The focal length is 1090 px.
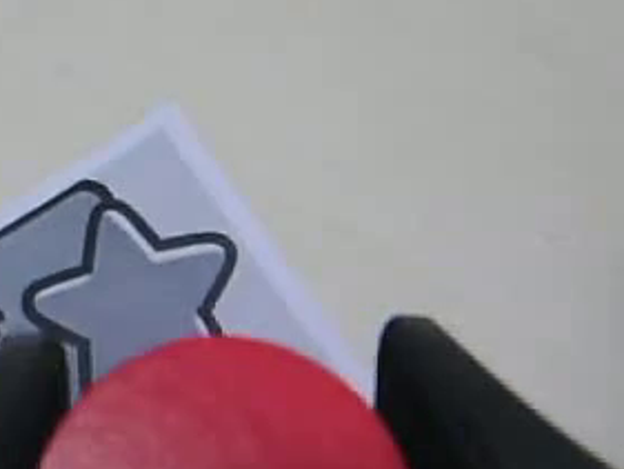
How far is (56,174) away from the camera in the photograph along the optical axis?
199 millimetres

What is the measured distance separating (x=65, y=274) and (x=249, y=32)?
60mm

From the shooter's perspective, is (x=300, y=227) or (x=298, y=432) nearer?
(x=298, y=432)

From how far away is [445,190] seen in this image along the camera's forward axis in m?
0.205

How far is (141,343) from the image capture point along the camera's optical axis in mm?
191

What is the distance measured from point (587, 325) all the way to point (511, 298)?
1.3 centimetres

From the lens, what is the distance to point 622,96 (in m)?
0.214

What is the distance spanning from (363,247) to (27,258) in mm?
61

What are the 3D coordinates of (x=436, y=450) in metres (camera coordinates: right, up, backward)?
(0.010, -0.018, -0.097)

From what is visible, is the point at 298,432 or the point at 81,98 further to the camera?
the point at 81,98

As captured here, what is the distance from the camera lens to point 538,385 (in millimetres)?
195

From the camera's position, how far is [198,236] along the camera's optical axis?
198mm

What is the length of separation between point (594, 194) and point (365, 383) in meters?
0.055

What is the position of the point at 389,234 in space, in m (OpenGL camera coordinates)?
(0.014, 0.000, -0.202)

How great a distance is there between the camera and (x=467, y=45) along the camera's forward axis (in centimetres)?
21.5

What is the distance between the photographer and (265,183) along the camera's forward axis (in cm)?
20.2

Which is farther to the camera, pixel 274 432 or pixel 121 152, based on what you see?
pixel 121 152

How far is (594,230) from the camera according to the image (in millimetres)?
205

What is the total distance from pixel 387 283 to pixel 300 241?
1.7 cm

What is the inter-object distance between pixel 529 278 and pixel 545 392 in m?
0.020

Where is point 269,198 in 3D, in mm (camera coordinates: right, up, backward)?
(-8, 7, -202)
